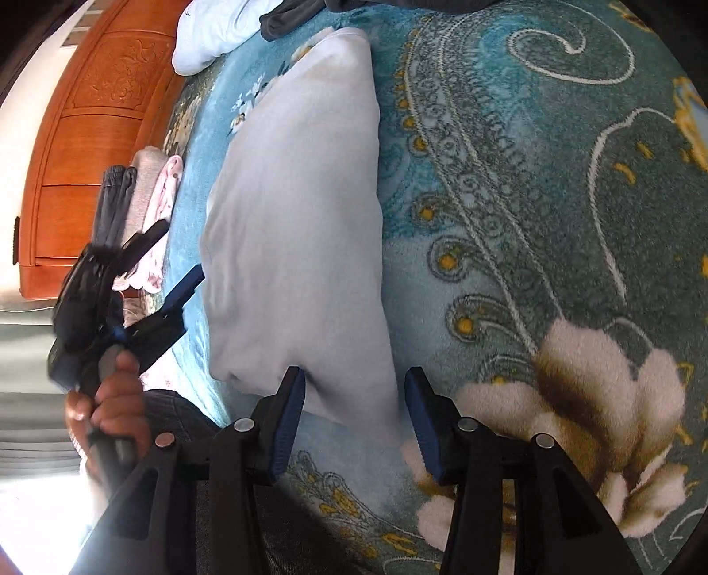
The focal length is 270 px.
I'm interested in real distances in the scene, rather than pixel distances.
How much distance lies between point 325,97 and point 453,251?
0.106 meters

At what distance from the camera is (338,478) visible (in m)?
0.162

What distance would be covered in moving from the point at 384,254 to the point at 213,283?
5.13 inches

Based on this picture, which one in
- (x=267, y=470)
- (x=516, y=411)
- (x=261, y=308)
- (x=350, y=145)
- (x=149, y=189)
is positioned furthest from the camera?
(x=149, y=189)

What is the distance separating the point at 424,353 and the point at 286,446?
74mm

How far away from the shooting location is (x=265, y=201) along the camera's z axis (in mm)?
137

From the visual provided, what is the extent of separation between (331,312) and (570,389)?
4.33 inches

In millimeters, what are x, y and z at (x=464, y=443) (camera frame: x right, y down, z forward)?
(34, 43, 70)

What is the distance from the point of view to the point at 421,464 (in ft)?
0.395

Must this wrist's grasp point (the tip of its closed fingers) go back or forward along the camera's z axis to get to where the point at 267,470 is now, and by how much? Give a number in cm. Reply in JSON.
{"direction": "back", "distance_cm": 6.6}

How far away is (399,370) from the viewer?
13.1 cm

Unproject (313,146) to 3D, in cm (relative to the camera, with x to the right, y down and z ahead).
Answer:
(-2.0, -7.9, 11.9)

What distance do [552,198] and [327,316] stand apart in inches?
4.42

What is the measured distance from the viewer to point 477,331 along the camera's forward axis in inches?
4.18

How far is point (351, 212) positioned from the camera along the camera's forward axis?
0.389ft

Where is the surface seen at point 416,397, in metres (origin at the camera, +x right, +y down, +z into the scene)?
(0.024, 0.036, 0.099)

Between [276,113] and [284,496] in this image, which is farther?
[284,496]

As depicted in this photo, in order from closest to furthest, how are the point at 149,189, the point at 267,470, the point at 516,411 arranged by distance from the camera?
the point at 267,470 < the point at 516,411 < the point at 149,189

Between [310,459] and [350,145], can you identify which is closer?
[350,145]

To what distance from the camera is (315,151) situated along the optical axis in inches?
4.65

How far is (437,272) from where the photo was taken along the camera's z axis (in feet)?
0.389

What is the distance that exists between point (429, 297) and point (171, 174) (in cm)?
58.8

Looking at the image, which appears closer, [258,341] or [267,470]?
[267,470]

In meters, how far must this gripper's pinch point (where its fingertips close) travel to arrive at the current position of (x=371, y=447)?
0.050

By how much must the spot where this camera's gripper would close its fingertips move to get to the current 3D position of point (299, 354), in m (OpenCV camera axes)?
(-0.028, -0.011, 0.005)

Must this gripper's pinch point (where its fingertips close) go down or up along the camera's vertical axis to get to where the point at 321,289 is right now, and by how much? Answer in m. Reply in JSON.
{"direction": "up", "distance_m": 0.043}

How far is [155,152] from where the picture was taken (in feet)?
1.273
